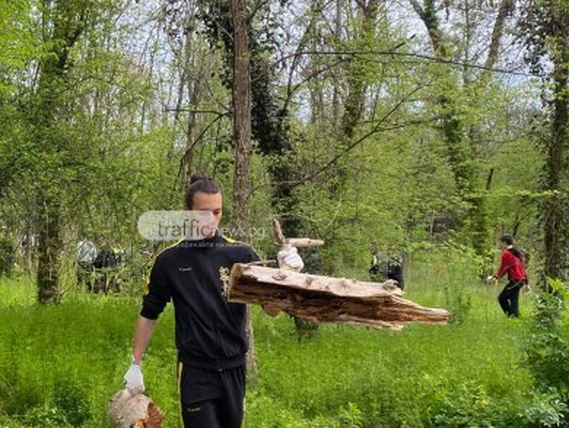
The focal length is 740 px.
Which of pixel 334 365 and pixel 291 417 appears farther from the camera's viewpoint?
pixel 334 365

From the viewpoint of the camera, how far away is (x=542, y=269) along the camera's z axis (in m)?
12.1

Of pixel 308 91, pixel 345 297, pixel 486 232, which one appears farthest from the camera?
pixel 486 232

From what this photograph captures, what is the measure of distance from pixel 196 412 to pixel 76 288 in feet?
27.1

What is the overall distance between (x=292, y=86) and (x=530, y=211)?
5781 mm

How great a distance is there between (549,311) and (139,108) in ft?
24.0

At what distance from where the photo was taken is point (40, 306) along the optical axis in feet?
37.0

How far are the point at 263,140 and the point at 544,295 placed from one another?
4.14 meters

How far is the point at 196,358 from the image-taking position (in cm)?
400

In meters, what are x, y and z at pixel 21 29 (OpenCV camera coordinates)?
(-2.86, -2.00, 7.80)

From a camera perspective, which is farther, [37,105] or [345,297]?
[37,105]

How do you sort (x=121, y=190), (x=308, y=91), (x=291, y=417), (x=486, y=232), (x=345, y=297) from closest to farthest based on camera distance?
1. (x=345, y=297)
2. (x=291, y=417)
3. (x=121, y=190)
4. (x=308, y=91)
5. (x=486, y=232)

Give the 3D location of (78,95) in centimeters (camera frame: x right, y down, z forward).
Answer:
(-321, -184, 1123)

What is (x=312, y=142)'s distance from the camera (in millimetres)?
11292

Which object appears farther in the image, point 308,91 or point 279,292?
point 308,91

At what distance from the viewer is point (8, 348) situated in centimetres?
828

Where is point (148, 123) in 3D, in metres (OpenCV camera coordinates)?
(-2.34, -1.55, 12.47)

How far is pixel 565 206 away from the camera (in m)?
11.6

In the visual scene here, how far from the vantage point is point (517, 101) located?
1294cm

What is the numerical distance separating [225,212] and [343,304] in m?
5.88

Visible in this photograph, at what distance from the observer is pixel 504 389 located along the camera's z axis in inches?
309

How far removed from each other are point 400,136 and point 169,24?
4433mm

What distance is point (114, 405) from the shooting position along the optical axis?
6.34 meters
